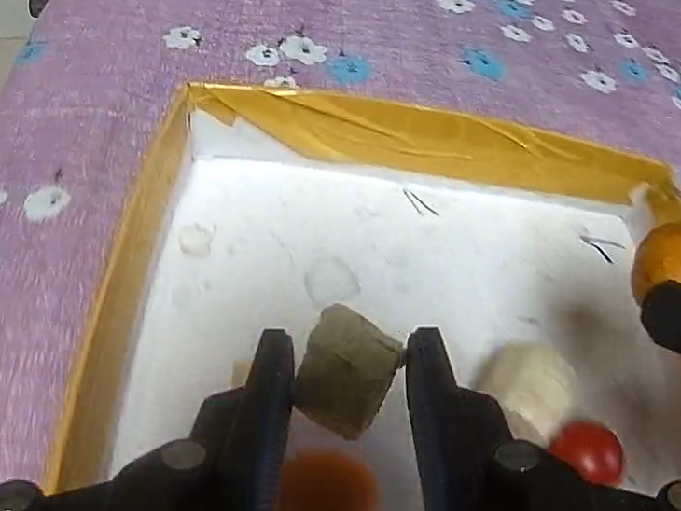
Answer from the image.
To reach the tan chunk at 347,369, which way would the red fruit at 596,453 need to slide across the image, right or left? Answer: left
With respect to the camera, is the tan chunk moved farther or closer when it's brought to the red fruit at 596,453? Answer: farther
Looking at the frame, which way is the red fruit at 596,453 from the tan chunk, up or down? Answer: down
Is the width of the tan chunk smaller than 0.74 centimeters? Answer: No.
